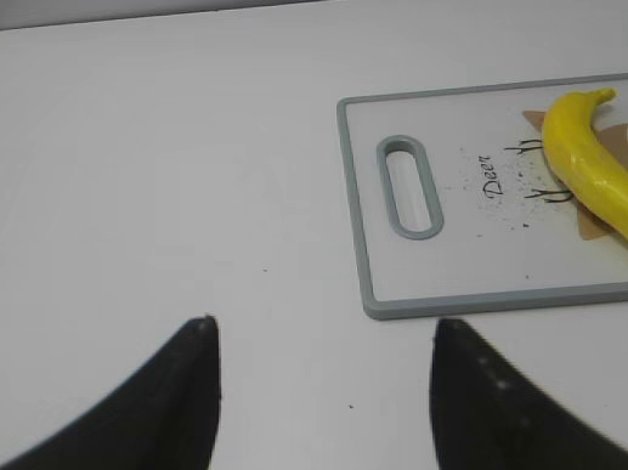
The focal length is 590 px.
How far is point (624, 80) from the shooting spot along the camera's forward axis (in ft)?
1.76

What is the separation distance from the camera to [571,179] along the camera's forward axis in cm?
43.0

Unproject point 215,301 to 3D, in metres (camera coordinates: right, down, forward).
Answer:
(-0.068, 0.046, 0.417)

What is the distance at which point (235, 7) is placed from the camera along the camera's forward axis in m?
0.67

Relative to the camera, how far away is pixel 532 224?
43.7 cm

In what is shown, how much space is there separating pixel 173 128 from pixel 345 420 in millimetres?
311

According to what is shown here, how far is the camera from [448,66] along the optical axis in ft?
1.88

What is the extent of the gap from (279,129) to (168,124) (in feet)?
0.34

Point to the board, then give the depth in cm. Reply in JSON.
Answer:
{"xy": [408, 300], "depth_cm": 40.0}

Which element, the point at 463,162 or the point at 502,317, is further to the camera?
the point at 463,162

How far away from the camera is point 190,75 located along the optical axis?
1.931ft

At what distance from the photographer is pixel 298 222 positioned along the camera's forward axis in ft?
1.50

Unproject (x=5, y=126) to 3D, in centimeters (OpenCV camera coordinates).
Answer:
(-28.7, -10.1, 55.4)

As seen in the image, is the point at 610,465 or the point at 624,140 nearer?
the point at 610,465

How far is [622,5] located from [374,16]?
0.852 feet

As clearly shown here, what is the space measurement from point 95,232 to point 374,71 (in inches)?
11.80

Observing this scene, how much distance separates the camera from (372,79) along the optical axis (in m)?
0.57

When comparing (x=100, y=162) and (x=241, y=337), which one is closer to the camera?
(x=241, y=337)
